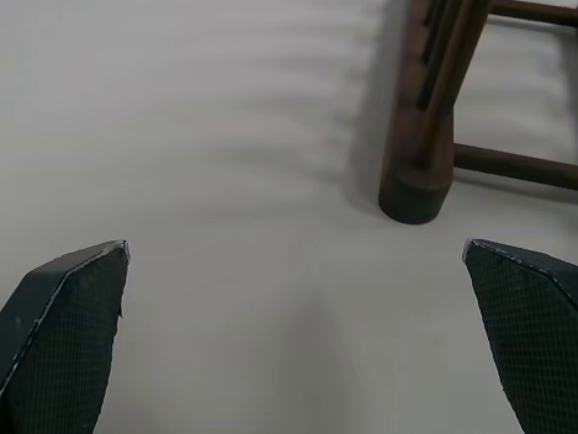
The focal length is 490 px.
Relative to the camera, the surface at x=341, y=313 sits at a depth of 153 mm.
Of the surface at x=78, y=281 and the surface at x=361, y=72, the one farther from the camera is the surface at x=361, y=72.
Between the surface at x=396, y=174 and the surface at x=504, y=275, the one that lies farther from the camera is the surface at x=396, y=174.
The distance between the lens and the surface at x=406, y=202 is 178 mm.
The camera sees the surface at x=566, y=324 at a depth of 73 mm.
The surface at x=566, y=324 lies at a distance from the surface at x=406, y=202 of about 107 mm.
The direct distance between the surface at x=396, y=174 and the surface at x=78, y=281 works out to 127 mm.
